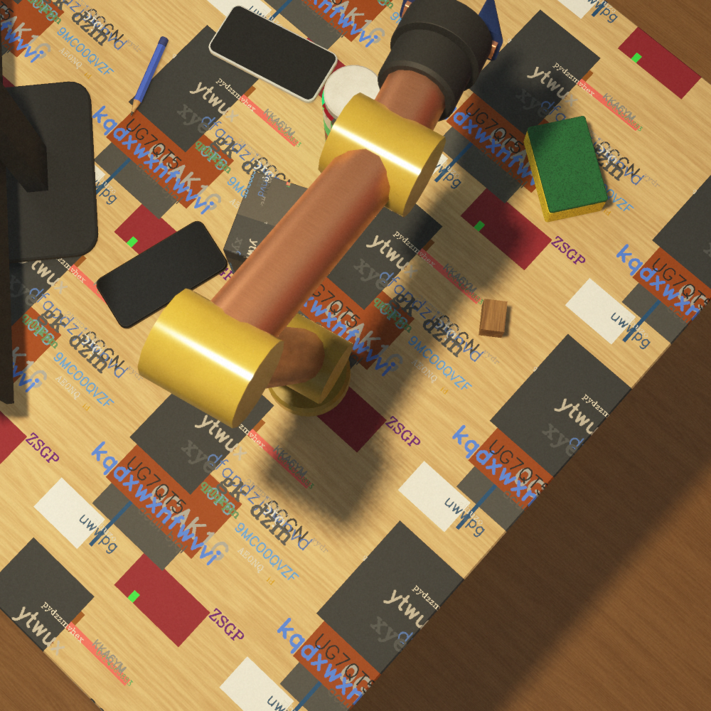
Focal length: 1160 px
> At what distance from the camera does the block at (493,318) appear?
approx. 1.32m
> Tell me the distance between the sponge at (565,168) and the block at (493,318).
approx. 0.20m
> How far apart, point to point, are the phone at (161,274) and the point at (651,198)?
approx. 0.58m
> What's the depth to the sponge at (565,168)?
approx. 1.34m
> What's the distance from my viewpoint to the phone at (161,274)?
approx. 1.35m
